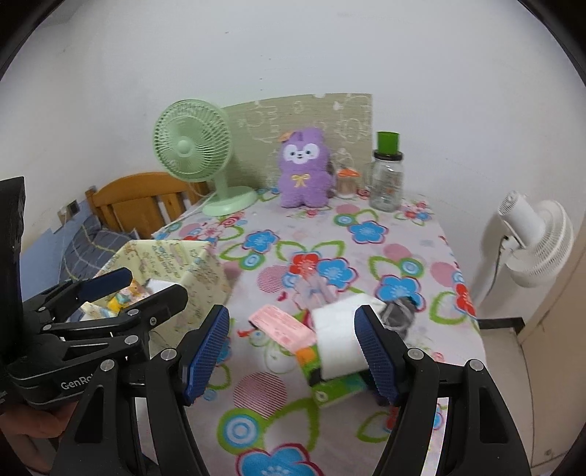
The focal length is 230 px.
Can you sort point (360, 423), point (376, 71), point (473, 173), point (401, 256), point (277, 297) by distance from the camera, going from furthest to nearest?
point (473, 173) → point (376, 71) → point (401, 256) → point (277, 297) → point (360, 423)

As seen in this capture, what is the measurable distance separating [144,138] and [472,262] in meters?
1.365

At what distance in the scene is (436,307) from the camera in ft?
0.890

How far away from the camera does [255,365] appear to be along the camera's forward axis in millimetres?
244

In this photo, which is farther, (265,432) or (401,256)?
(401,256)

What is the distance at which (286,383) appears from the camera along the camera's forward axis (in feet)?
0.729

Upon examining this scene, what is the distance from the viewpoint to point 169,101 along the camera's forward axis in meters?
0.577

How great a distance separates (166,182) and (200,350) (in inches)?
33.86

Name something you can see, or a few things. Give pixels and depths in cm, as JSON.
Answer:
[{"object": "purple plush", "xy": [304, 168], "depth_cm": 52.1}, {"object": "pink packet", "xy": [281, 325], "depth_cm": 27.9}, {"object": "pale yellow patterned box", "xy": [205, 278], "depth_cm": 28.0}, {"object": "small orange-lidded jar", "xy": [345, 181], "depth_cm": 54.7}]

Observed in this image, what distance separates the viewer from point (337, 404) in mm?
195

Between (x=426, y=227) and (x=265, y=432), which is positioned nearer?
(x=265, y=432)

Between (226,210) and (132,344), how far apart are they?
1.788 ft

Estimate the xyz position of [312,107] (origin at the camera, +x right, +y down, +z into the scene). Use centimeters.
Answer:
(6.0, -39.1, 52.3)

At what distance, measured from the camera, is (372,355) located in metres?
0.089

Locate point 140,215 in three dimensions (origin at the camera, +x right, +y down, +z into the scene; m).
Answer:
(-0.722, -0.168, 0.903)

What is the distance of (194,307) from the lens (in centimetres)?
25.5

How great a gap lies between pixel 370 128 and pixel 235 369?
618mm

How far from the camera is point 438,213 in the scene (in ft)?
1.957
